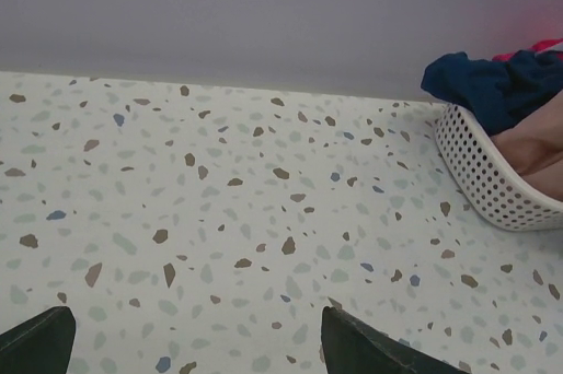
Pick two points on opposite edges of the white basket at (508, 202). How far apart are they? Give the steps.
Physical size ≈ 18.4 cm
Opposite edges: (437, 126), (542, 229)
Apparent size = √((542 − 437)² + (229 − 126)²) = 147 px
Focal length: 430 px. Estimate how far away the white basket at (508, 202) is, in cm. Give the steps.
Distance from the camera = focal length × physical size ÷ apparent size = 430 × 18.4 ÷ 147 = 53.8 cm
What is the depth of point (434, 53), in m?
0.607
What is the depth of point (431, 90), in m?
0.537
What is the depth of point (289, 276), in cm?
45.4
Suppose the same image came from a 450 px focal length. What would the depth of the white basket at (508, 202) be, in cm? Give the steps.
Distance from the camera = focal length × physical size ÷ apparent size = 450 × 18.4 ÷ 147 = 56.3 cm
